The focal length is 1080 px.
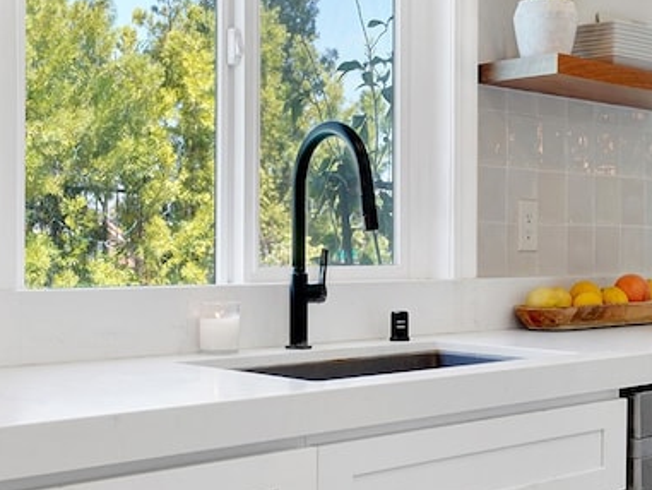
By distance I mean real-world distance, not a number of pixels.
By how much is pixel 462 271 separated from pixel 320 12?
26.0 inches

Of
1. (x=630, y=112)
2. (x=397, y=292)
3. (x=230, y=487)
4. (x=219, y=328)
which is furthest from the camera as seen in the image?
(x=630, y=112)

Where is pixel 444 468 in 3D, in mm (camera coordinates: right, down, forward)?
(172, 326, 1568)

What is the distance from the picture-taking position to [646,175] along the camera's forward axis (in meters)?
3.00

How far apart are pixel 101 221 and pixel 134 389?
0.62 meters

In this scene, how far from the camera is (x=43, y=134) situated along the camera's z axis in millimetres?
1913

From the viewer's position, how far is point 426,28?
2507 millimetres

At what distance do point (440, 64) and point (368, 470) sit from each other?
1.26 metres

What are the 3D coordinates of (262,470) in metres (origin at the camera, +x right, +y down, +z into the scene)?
(-0.08, 0.28, 1.34)

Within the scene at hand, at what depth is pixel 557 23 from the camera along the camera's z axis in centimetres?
242

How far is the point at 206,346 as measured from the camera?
193 centimetres

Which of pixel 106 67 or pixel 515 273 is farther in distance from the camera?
pixel 515 273

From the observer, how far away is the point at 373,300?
2.26 meters

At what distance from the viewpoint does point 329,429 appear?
4.64 ft

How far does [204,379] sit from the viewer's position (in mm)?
1533

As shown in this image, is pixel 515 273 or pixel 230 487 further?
pixel 515 273

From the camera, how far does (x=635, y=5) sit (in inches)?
116

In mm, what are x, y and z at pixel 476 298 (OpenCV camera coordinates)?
(347, 124, 2467)

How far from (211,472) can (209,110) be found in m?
1.03

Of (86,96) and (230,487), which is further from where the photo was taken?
(86,96)

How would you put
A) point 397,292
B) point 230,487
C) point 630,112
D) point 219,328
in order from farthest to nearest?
point 630,112
point 397,292
point 219,328
point 230,487

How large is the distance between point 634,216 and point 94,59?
1.62 metres

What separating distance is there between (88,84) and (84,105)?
39 millimetres
